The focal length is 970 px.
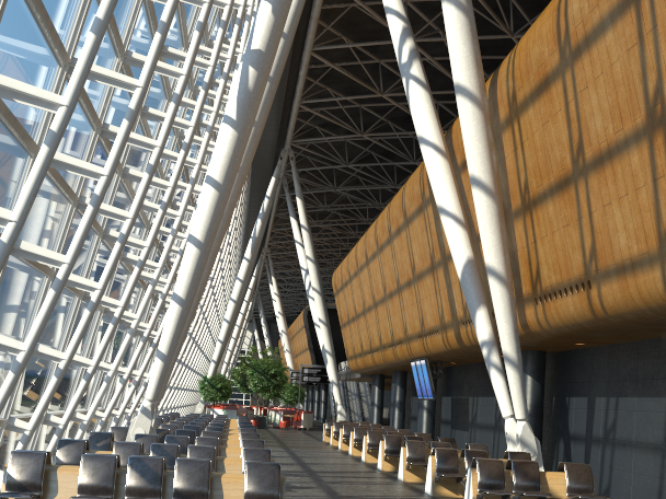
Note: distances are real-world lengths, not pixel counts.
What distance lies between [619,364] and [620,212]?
18.9ft

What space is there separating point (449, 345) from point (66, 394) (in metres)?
11.4

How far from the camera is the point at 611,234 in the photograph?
1448 centimetres

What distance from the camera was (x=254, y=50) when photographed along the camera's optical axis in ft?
59.1

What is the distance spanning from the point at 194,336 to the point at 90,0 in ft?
88.7

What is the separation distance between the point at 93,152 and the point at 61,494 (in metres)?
5.45

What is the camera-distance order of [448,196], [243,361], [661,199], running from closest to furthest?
[661,199]
[448,196]
[243,361]

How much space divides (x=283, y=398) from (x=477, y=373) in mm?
31833

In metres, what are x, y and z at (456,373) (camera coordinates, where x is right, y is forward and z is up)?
(4.15, 32.53, -4.19)

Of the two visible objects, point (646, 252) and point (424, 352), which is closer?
point (646, 252)

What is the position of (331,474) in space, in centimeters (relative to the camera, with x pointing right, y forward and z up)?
(-2, 2097, -496)

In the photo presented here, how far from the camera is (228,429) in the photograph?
25765mm

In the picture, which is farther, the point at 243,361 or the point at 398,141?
the point at 398,141

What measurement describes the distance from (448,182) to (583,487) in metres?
8.81

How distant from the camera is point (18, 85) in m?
8.71

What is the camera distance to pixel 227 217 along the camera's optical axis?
20.8 meters

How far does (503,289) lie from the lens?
61.5 feet

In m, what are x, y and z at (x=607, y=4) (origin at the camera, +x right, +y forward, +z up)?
(3.61, 13.55, 3.19)

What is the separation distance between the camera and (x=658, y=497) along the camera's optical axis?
54.5ft

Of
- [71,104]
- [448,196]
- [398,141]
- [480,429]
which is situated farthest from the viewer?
[398,141]

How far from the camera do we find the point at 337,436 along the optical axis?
34779 millimetres

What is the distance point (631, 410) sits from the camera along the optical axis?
715 inches
